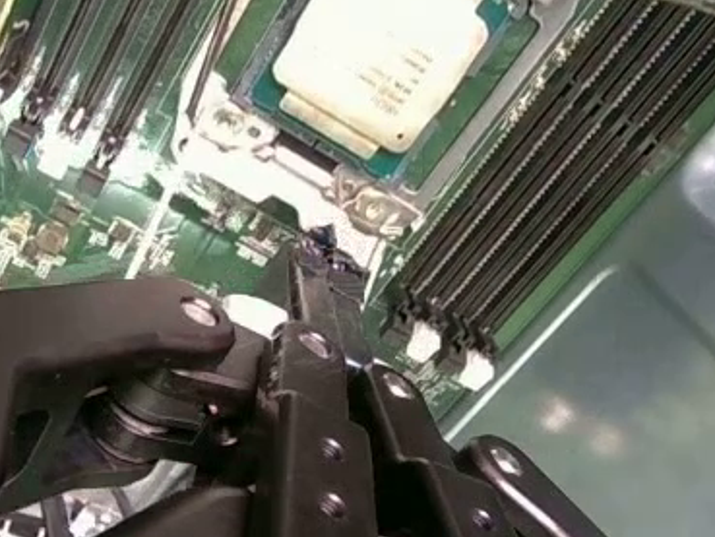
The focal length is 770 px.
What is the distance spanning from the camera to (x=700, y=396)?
7.32 inches

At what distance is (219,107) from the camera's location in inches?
7.82

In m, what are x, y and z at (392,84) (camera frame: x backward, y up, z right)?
(-0.200, 0.046, 0.008)

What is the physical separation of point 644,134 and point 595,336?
5.6 centimetres

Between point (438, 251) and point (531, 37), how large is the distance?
0.06m

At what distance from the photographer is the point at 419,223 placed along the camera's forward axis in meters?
0.22

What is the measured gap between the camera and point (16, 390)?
0.255 feet

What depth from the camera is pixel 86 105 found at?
194mm

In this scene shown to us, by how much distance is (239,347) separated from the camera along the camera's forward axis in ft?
0.41

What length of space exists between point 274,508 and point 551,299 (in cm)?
17.9

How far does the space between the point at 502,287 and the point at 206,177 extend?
3.73 inches

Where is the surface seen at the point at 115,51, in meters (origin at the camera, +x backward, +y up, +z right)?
(-0.191, 0.054, -0.061)

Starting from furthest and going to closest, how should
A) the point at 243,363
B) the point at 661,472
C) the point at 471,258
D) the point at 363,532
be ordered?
1. the point at 471,258
2. the point at 661,472
3. the point at 243,363
4. the point at 363,532

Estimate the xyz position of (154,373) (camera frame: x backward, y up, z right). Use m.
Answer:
(-0.103, -0.014, -0.028)

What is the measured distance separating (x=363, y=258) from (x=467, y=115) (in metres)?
0.05

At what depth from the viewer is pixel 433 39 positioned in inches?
7.73

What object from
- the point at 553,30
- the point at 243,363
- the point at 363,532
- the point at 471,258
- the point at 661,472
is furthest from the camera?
the point at 471,258

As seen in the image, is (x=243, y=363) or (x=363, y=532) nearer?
(x=363, y=532)

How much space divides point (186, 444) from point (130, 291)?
0.02 meters

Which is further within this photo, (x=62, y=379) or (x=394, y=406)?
(x=394, y=406)

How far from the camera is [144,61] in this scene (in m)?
0.19

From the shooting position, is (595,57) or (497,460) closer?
(497,460)

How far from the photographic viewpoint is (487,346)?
0.23m
